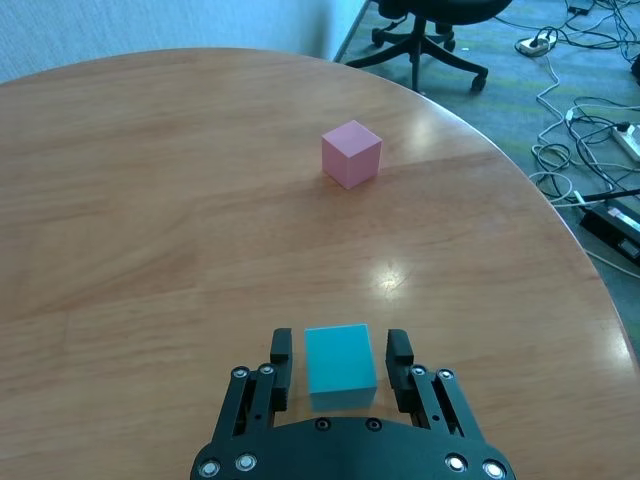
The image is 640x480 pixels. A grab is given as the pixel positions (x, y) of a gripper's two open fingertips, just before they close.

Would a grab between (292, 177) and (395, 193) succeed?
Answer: No

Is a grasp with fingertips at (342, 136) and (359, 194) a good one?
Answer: Yes

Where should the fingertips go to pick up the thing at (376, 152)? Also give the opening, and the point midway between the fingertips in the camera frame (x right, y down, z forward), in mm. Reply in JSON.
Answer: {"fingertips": [[299, 158], [404, 170]], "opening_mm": 77, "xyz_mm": [26, -58, 286]}

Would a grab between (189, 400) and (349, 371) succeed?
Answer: No

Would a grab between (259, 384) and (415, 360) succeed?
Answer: Yes

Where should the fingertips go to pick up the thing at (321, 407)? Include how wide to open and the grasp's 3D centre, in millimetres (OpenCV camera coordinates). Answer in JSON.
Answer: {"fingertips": [[286, 381], [390, 369]], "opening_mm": 52, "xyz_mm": [11, 65, 193]}

